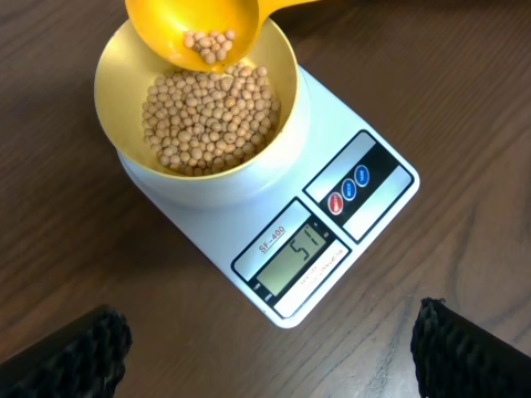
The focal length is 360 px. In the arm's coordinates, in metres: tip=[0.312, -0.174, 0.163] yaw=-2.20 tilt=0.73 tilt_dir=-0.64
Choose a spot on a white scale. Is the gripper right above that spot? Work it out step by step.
White scale: at (360, 144)
Spot straight below the gripper: (269, 310)
Offset right in the image ~ 0.066 m
Offset up in the image ~ 0.118 m
Image right, in the arm's axes = (cos(yaw), sin(yaw)) = (cos(-2.20), sin(-2.20)) = (-0.589, -0.808)
Image up, in the arm's axes = (-sin(yaw), cos(yaw)) = (0.808, -0.589)
Move = offset right * image right + offset up * image up = 0.066 * (-0.589, -0.808) + 0.118 * (0.808, -0.589) = (0.056, -0.123) m
New position = tip + move = (0.312, -0.174) + (0.056, -0.123) = (0.368, -0.297) m
Distance to move = sqrt(0.056**2 + (-0.123)**2) = 0.135 m
Lined up (within 0.02 m)? 0.135 >= 0.02, so no
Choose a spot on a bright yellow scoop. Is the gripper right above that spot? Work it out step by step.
Bright yellow scoop: at (193, 22)
Spot straight below the gripper: (269, 310)
Offset right in the image ~ -0.051 m
Offset up in the image ~ 0.178 m
Image right, in the arm's axes = (cos(yaw), sin(yaw)) = (cos(-2.20), sin(-2.20)) = (-0.589, -0.808)
Image up, in the arm's axes = (-sin(yaw), cos(yaw)) = (0.808, -0.589)
Move = offset right * image right + offset up * image up = -0.051 * (-0.589, -0.808) + 0.178 * (0.808, -0.589) = (0.174, -0.064) m
New position = tip + move = (0.312, -0.174) + (0.174, -0.064) = (0.486, -0.238) m
Distance to move = sqrt(0.174**2 + (-0.064)**2) = 0.185 m
Lined up (within 0.02 m)? 0.185 >= 0.02, so no
